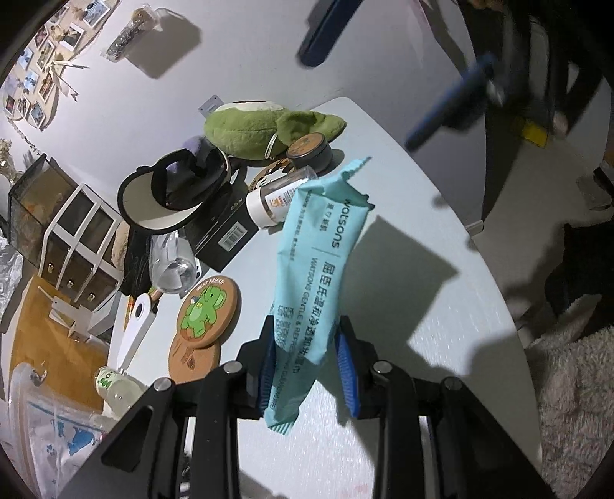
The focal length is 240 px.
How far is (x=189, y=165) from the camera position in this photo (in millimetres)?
377

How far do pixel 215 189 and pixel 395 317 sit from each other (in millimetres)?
274

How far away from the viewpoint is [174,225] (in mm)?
241

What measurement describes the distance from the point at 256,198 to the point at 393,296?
0.168 m

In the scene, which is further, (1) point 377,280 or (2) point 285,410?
(1) point 377,280

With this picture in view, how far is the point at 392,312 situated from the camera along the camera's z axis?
0.511 ft

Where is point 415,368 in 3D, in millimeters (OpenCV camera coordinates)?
(70, 67, 128)

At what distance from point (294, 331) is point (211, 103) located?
20.34 inches

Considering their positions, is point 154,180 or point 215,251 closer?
point 215,251

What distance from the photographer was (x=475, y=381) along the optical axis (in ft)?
0.336

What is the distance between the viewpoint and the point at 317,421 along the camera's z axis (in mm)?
138

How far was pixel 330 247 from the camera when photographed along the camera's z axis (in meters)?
0.090

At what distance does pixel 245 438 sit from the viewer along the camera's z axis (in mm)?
152

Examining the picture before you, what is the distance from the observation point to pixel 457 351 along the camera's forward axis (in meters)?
0.119

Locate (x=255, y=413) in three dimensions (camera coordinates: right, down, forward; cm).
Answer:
(-1.6, 4.8, 6.2)

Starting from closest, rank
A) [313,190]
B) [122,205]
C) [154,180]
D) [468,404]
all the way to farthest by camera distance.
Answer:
[468,404] → [313,190] → [122,205] → [154,180]

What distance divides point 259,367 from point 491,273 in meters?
0.160

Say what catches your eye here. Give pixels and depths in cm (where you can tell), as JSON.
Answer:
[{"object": "black box", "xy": [222, 234], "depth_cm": 25.7}, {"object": "green plush toy", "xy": [265, 128], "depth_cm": 29.9}, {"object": "round dark tin", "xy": [308, 150], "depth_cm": 24.8}, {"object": "clear glass", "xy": [171, 264]}, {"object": "sun visor", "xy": [172, 191]}, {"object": "clear plastic container", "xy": [42, 418]}]
